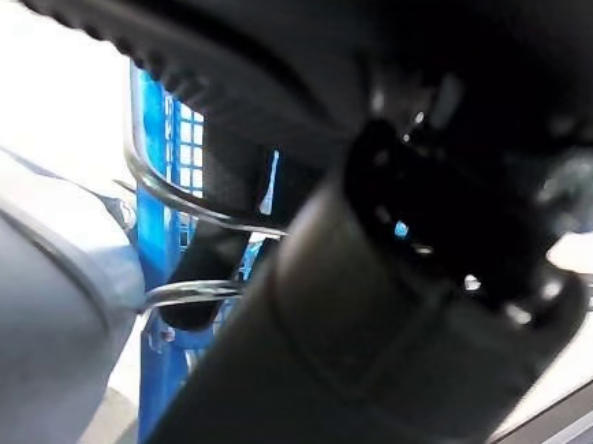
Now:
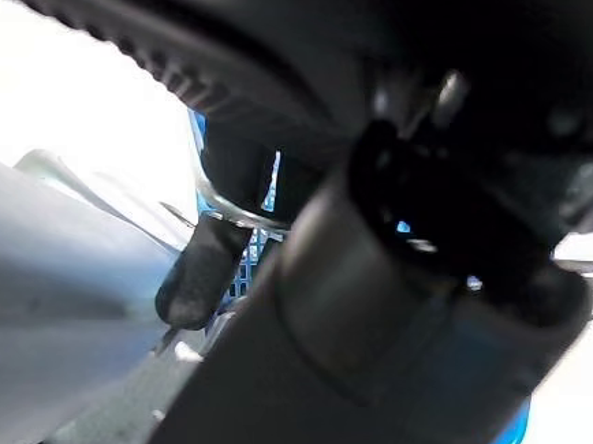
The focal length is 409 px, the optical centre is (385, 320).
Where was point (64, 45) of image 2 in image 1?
[9, 19]
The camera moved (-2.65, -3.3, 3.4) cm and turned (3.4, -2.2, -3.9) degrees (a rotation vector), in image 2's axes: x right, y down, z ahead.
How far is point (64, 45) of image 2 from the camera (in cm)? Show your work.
In image 1: (9, 19)
Lens distortion: too large to triangulate
Depth by eye: about 40.0 cm
